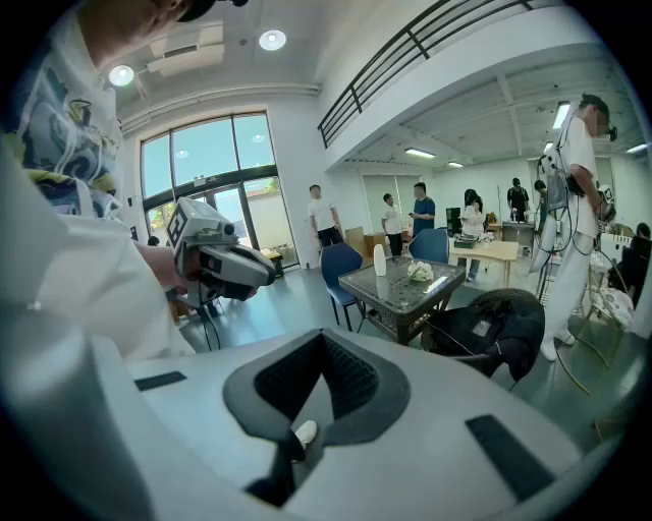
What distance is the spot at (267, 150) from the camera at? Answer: 3404 mm.
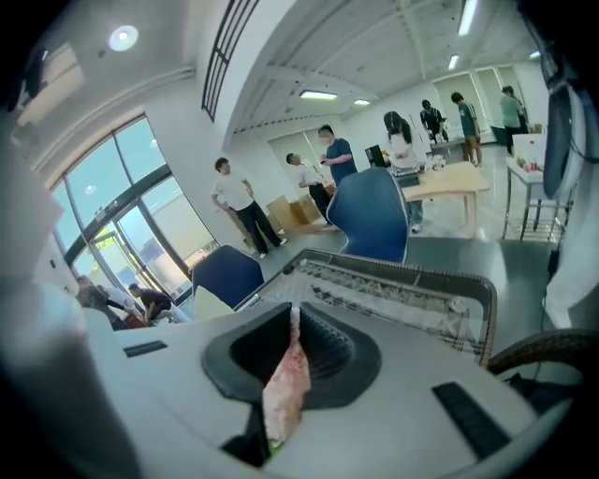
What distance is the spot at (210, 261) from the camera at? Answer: 797 mm.
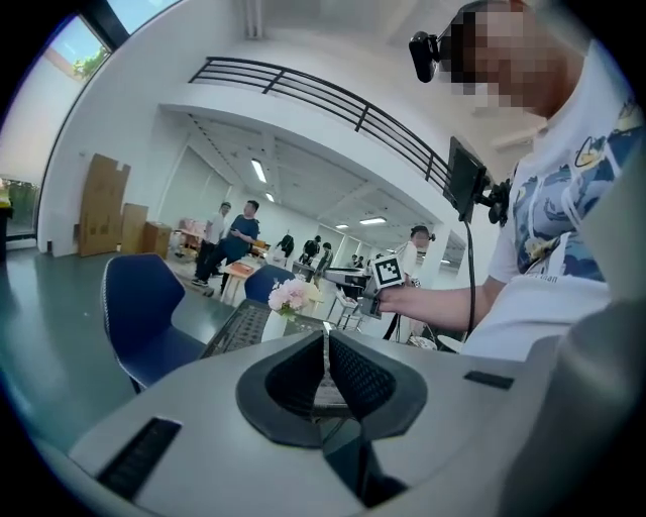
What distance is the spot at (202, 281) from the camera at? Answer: 2271 mm.
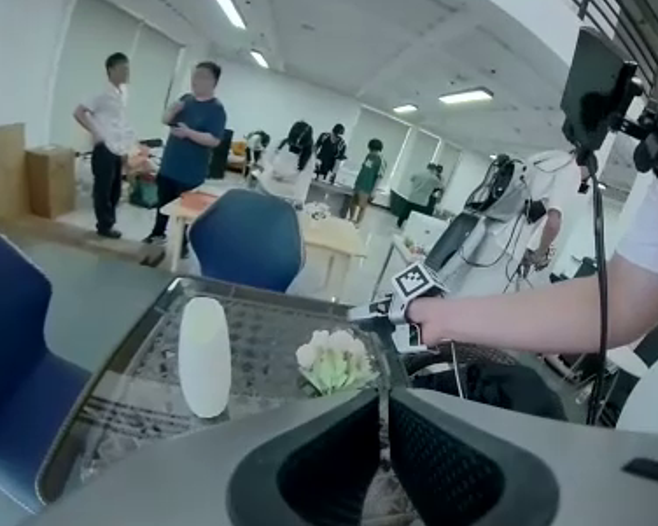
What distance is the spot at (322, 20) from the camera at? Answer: 2740 mm.
